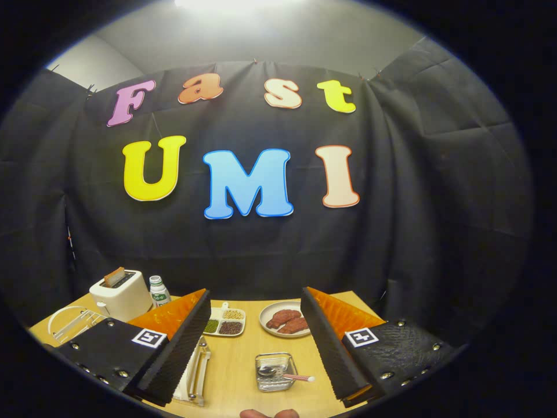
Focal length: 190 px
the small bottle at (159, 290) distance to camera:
16.1 in.
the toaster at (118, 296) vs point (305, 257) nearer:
The toaster at (118, 296).
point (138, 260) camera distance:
24.8 in.
